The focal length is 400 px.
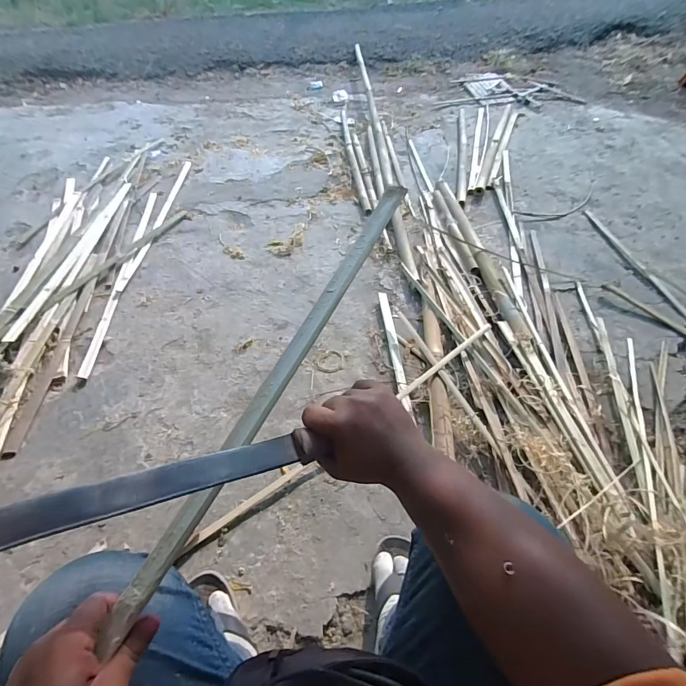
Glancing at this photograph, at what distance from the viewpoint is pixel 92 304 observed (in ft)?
4.211

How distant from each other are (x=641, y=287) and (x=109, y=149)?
8.543ft

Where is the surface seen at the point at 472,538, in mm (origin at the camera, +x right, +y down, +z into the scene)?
(108, 163, 331)

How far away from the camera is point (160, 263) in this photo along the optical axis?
1.442 meters

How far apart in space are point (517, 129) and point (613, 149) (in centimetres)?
51.9

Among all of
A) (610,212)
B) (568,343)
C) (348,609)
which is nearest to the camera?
(348,609)

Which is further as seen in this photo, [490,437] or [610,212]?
[610,212]

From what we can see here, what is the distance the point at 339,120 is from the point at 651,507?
2449 millimetres

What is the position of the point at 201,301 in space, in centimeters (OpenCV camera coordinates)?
(-45.9, -13.4, 129.1)

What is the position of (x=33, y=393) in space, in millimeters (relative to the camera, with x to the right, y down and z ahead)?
(-815, 134, 1046)

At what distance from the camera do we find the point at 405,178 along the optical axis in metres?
1.849

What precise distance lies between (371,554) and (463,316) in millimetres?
675

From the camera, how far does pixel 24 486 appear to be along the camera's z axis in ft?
2.894

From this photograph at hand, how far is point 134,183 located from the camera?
1855 mm

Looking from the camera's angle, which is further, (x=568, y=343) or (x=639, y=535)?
(x=568, y=343)

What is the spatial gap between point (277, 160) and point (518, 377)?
1.640 metres

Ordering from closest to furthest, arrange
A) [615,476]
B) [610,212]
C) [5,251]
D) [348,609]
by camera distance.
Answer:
[348,609], [615,476], [5,251], [610,212]

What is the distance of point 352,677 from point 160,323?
1.144 metres

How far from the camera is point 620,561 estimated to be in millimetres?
756

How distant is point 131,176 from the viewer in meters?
1.916

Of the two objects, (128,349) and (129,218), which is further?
(129,218)

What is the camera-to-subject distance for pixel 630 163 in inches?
80.35

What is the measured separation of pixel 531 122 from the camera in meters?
2.392
